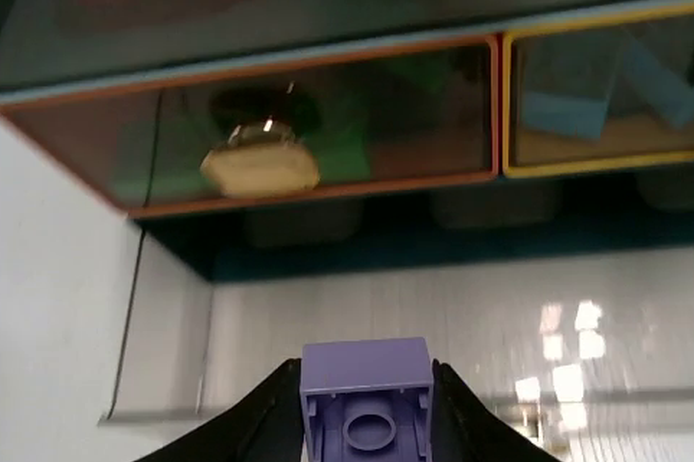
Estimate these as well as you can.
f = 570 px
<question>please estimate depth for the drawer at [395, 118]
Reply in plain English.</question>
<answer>Around 185 mm.</answer>
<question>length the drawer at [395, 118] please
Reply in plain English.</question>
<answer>154 mm or so.</answer>
